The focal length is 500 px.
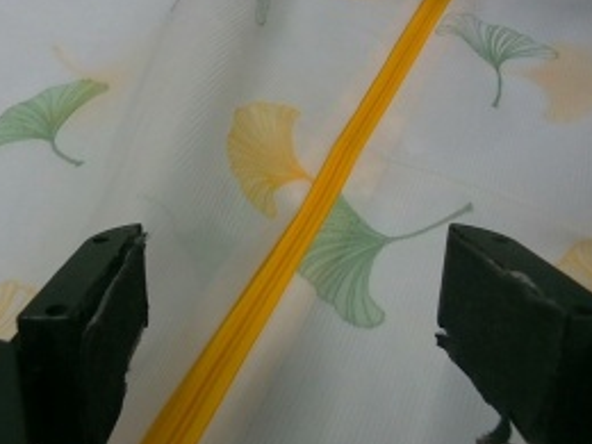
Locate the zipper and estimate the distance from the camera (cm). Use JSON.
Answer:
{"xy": [292, 251], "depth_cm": 16.2}

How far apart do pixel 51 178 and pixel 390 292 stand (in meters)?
0.13

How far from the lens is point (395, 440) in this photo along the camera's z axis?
131mm

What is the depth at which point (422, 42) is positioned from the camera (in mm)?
239

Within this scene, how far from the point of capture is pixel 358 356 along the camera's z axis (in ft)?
0.47

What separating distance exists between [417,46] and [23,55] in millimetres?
183

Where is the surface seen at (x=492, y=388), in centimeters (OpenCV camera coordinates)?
(3.2, 2.7, 8.4)

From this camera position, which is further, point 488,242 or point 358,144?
point 358,144

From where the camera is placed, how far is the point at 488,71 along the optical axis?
23.1 cm

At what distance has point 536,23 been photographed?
257mm

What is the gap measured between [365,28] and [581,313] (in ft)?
0.66

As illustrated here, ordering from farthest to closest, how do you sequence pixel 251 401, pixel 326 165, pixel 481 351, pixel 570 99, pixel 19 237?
pixel 570 99 > pixel 326 165 > pixel 19 237 > pixel 251 401 > pixel 481 351

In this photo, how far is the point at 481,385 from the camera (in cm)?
8.6

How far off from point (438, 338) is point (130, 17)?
0.685ft

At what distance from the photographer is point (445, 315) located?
9.7cm

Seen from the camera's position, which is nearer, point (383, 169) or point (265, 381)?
point (265, 381)

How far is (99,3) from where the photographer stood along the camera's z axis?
0.817ft

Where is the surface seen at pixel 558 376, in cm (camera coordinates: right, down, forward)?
(3.6, 2.1, 7.1)
